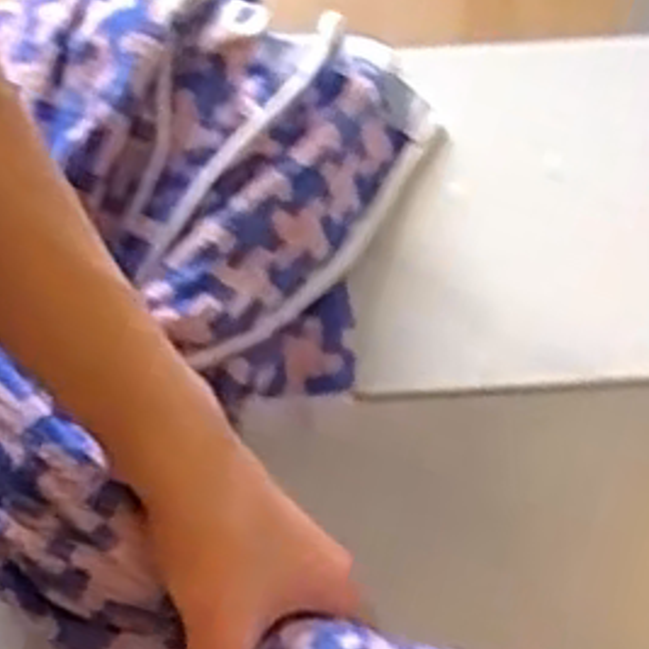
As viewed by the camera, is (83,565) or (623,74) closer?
(83,565)

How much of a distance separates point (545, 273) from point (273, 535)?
203mm

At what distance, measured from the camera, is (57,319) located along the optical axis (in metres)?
0.488

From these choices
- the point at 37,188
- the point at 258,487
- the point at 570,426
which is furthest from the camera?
the point at 570,426

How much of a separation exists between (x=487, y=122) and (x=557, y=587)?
22.9cm

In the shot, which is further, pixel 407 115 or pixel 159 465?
pixel 407 115

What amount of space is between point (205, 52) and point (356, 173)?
8.8 cm

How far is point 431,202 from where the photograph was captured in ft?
2.178

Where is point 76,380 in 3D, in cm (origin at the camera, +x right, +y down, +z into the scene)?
(-8.8, 2.0, 50.0)

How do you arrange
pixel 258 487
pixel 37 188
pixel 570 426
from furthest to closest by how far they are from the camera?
pixel 570 426 > pixel 258 487 > pixel 37 188

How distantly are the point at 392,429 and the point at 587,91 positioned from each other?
19.1cm

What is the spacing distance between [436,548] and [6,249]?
29.0 cm

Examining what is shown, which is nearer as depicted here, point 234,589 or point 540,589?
point 234,589

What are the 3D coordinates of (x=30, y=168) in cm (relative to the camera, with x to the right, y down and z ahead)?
(-9.8, -5.2, 46.7)

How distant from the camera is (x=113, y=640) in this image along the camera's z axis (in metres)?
0.532

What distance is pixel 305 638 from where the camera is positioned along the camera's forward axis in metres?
0.525

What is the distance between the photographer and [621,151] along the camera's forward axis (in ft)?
2.166

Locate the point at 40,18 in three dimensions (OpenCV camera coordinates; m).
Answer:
(-0.127, -0.138, 0.626)

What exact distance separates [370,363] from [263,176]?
10.6 centimetres

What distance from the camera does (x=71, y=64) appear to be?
24.04 inches

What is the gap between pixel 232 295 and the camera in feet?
1.927

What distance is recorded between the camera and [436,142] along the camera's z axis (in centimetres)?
67.4

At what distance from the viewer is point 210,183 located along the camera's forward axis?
600 mm
